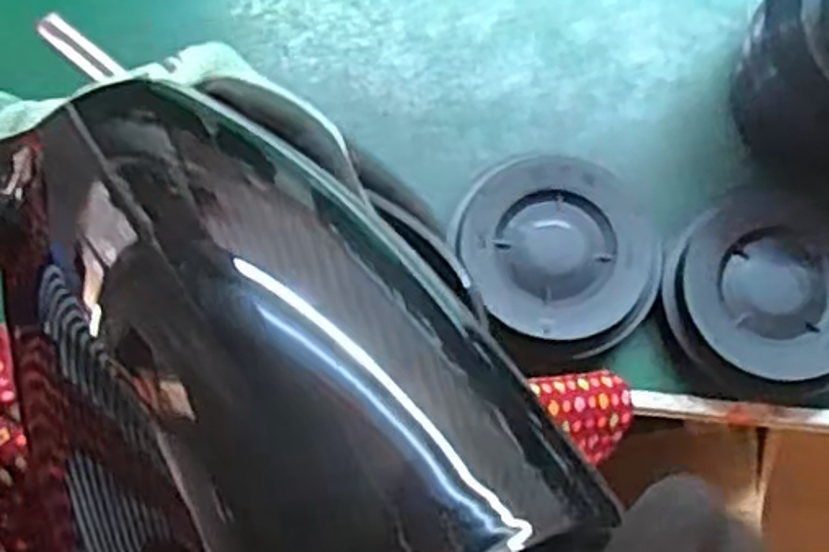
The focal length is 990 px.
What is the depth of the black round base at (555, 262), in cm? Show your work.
Edges: (555, 155), (555, 371)
True span ≈ 12.5 cm
Apparent span = 371 - 155 = 216 px
Depth = focal length * true span / apparent span = 990 * 12.5 / 216 = 57.3 cm
